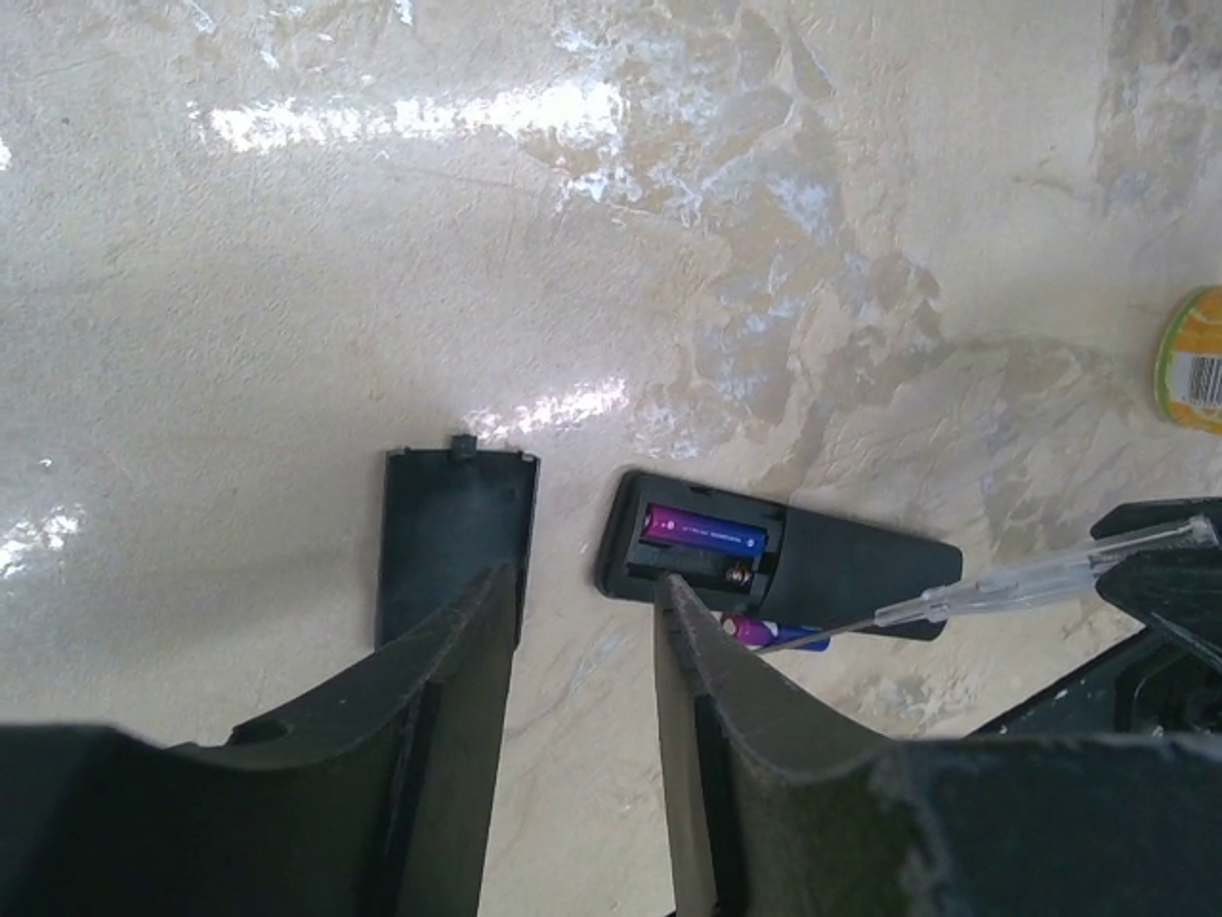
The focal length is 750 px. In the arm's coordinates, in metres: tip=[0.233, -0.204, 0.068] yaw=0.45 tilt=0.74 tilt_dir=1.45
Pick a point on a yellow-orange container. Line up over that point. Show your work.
Yellow-orange container: pixel (1190, 354)
Spot straight below the gripper: (501, 517)
Offset right in the image ≈ 0.302 m
Offset up in the image ≈ 0.033 m
Image right, in the arm's axes = (cos(yaw), sin(yaw)) = (cos(0.45), sin(0.45)) = (0.900, 0.435)
Image up, in the arm's axes = (-sin(yaw), cos(yaw)) = (-0.435, 0.900)
Move = offset right × image right + offset up × image up = 0.302 × (0.900, 0.435) + 0.033 × (-0.435, 0.900) = (0.257, 0.161) m
Target = tip + move = (0.233, -0.204) + (0.257, 0.161) = (0.490, -0.043) m
Distance to move = √(0.257² + 0.161²) = 0.303 m
Lined up to begin with (within 0.02 m)? 0.303 ≥ 0.02, so no
